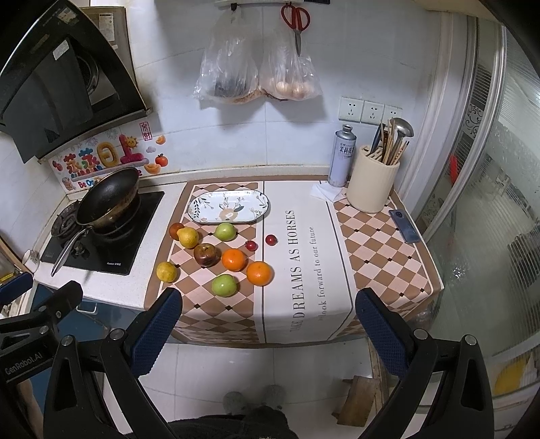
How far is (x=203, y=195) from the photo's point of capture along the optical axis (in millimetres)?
730

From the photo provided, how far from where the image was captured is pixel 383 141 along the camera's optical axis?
1.759 ft

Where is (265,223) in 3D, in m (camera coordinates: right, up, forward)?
(-0.010, 0.019, 0.664)

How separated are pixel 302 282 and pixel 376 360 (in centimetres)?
91.0

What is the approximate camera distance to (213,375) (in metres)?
0.95

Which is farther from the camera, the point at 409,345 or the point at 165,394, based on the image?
the point at 165,394

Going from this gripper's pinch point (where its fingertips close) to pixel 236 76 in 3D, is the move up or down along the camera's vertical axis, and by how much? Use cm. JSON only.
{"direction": "up", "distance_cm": 45.8}

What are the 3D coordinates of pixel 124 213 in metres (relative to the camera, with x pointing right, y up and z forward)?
(-0.492, 0.055, 0.586)

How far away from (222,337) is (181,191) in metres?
0.58

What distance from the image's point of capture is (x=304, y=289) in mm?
512

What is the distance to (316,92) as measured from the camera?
0.51 m

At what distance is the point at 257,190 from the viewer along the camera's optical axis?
73.0 centimetres

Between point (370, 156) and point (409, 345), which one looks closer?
point (409, 345)

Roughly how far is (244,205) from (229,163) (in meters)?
0.21

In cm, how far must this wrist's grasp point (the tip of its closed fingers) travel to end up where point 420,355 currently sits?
9.6

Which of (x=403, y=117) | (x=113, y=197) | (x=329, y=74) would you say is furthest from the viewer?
(x=113, y=197)

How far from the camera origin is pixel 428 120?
509 mm

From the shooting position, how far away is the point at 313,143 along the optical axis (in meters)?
0.74

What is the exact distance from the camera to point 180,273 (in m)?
0.55

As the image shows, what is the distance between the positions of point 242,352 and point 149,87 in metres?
1.35

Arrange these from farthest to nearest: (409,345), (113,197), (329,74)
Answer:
1. (113,197)
2. (329,74)
3. (409,345)

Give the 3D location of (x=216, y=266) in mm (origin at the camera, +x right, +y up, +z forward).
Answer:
(-145, -104, 561)

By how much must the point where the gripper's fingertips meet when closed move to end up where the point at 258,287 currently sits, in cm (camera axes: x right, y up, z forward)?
(-2.8, -11.3, 38.9)

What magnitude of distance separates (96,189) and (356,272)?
3.345ft

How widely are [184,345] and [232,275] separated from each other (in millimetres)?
924

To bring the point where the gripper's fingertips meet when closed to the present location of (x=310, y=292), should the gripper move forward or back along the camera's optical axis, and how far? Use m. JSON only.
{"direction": "forward", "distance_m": 0.375}
